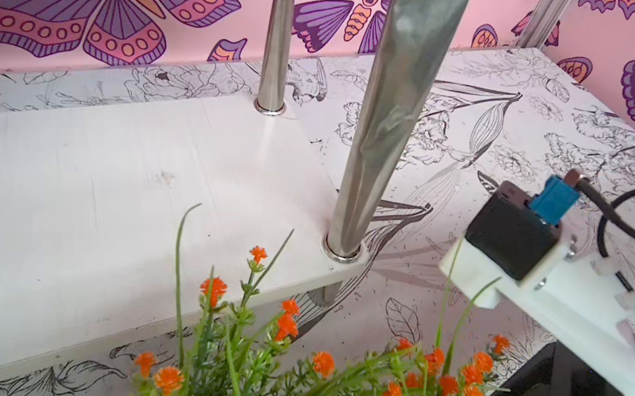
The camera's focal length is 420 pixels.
range to the point at 477,54 = 733 millimetres
the point at 328,19 camera depth = 613 millimetres
the point at 77,85 depth estimate = 462 millimetres
the point at 351,267 depth value = 303 millimetres
the point at 550,103 → the point at 551,381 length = 592 millimetres
d_depth(the point at 550,103, the point at 551,381) = 479 millimetres
